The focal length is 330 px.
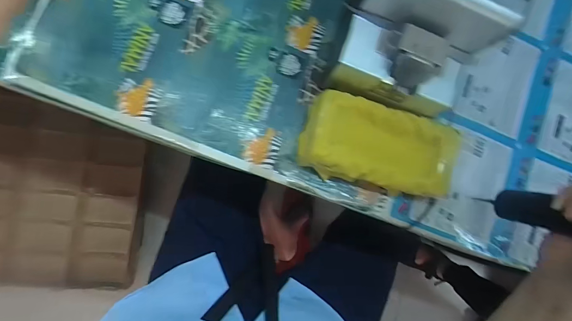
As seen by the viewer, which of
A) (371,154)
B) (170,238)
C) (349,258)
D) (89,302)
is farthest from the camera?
(89,302)

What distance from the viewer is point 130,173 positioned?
3.277 feet

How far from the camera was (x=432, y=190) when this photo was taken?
365 millimetres

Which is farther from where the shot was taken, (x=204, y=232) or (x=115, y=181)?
(x=115, y=181)

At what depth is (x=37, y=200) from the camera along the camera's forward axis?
874 millimetres

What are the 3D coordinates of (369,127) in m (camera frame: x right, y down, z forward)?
(0.089, -0.035, 0.349)

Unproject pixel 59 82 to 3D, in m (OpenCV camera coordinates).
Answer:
(-0.232, -0.079, 0.338)

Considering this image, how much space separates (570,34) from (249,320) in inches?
24.32

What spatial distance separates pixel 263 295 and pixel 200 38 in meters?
0.383

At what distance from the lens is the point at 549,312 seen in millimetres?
304

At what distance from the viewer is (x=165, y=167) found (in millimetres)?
1053

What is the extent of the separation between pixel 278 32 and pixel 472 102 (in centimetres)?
26.1

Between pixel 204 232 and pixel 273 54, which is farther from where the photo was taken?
pixel 204 232

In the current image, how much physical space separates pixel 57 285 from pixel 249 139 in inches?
31.65

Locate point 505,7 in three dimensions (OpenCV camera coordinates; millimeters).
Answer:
(183, -128, 275)

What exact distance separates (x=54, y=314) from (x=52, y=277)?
92mm

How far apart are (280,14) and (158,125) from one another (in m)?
0.190

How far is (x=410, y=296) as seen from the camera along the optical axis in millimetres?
1130

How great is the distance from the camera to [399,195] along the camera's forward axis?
0.385 meters

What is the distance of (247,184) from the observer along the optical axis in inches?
23.57

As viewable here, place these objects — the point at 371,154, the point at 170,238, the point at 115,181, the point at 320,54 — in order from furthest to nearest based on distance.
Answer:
the point at 115,181 > the point at 170,238 > the point at 320,54 > the point at 371,154

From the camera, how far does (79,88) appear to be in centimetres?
34.1

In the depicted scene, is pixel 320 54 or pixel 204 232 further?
pixel 204 232
